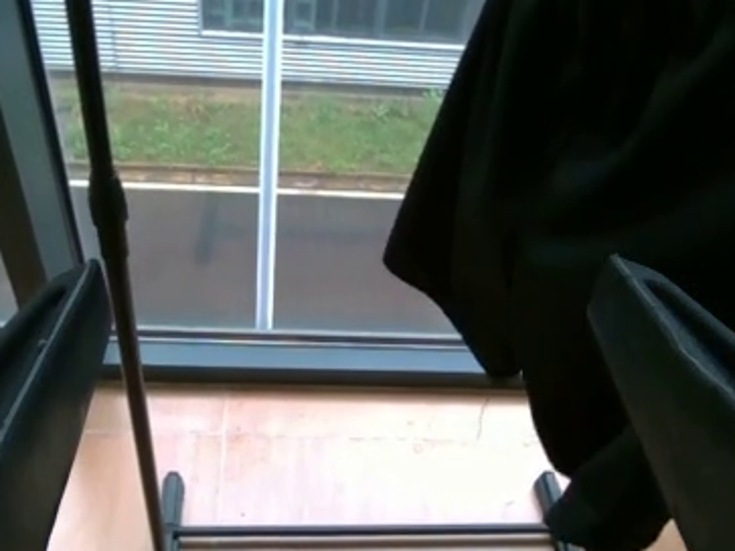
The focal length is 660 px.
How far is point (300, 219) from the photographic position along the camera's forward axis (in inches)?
52.10

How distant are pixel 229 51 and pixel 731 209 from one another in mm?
808

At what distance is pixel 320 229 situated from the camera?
134.4 cm

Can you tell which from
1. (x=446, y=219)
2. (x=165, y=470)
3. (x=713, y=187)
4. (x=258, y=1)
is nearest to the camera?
(x=713, y=187)

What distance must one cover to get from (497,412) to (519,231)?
1054 mm

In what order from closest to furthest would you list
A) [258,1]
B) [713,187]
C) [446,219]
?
[713,187]
[446,219]
[258,1]

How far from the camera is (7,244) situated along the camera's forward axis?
103.9 centimetres

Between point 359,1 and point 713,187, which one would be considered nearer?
point 713,187

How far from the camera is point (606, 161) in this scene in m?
0.609

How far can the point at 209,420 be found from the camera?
1475 mm

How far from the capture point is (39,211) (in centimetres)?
104.8

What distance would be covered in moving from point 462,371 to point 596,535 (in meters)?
0.896

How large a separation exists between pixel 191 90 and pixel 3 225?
1.266 ft

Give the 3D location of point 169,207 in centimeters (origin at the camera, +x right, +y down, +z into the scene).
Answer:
(-39.8, -13.5, 129.3)

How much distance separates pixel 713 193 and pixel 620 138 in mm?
89

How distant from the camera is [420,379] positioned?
160.2 cm

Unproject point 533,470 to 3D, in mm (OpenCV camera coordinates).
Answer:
(373, 446, 1519)

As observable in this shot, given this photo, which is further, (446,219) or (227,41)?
(227,41)

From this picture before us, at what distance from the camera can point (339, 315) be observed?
1.516 m

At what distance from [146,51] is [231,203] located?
33.1 centimetres

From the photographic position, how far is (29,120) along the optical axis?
99.2 centimetres

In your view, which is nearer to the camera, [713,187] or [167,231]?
[713,187]

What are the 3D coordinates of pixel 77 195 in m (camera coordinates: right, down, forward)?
(-0.553, -0.153, 1.217)
